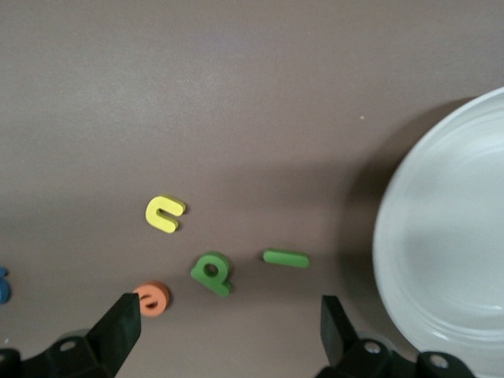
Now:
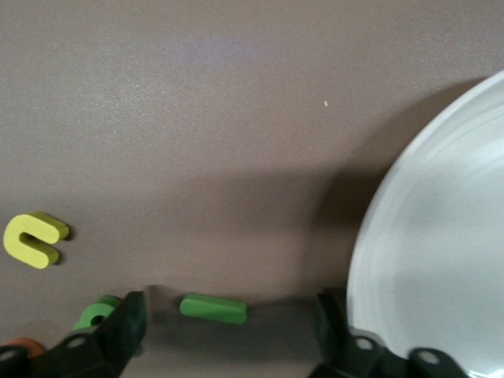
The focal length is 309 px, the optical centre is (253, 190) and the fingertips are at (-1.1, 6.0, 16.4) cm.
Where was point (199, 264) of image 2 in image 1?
[275, 227]
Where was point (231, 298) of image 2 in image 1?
[296, 250]
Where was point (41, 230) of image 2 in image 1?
[170, 207]
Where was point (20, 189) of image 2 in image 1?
[152, 179]
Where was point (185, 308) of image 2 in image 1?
[267, 257]
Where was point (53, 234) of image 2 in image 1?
[179, 209]
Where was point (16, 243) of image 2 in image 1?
[154, 216]
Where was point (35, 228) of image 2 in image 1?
[167, 205]
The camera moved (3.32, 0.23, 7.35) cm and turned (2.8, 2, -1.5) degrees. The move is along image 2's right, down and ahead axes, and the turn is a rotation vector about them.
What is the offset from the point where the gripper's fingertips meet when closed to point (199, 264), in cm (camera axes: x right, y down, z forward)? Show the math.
In image 1: (275, 227)
Lens distortion: small
Without the rotation = (275, 227) rotated by (-2.8, -2, 1.5) degrees = (263, 243)
Disparity in x = 263 - 199 = 64 px
Pixels from centre = 263 - 253 = 10 px
Depth = (focal length × move right - pixels from centre × move ahead) / disparity = (309 × 3.32 - 10 × 7.35) / 64 = (1025.88 - 73.5) / 64 = 952.38 / 64 = 14.9 cm
Right of the camera = (x - centre x) × depth / focal length = (199 - 253) × 14.9 / 309 = -2.6 cm
Down from the camera = (y - centre y) × depth / focal length = (264 - 190) × 14.9 / 309 = 3.6 cm
From the fingertips = (right, down, depth) - fingertips = (-2.6, 3.6, 14.9) - (-1.1, 6.0, 16.4) = (-1.5, -2.4, -1.5) cm
Would closing now pinch that exact spot? no
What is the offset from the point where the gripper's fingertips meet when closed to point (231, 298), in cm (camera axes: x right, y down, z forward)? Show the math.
In image 1: (296, 250)
Lens distortion: small
Without the rotation = (296, 250) rotated by (-2.8, -2, 1.5) degrees = (284, 267)
Disparity in x = 284 - 231 = 53 px
Pixels from centre = 284 - 253 = 31 px
Depth = (focal length × move right - pixels from centre × move ahead) / disparity = (309 × 3.32 - 31 × 7.35) / 53 = (1025.88 - 227.85) / 53 = 798.03 / 53 = 15.1 cm
Right of the camera = (x - centre x) × depth / focal length = (231 - 253) × 15.1 / 309 = -1.1 cm
Down from the camera = (y - centre y) × depth / focal length = (298 - 190) × 15.1 / 309 = 5.3 cm
From the fingertips = (right, down, depth) - fingertips = (-1.1, 5.3, 15.1) - (-1.1, 6.0, 16.4) = (0.0, -0.7, -1.3) cm
Would closing now pinch that exact spot? yes
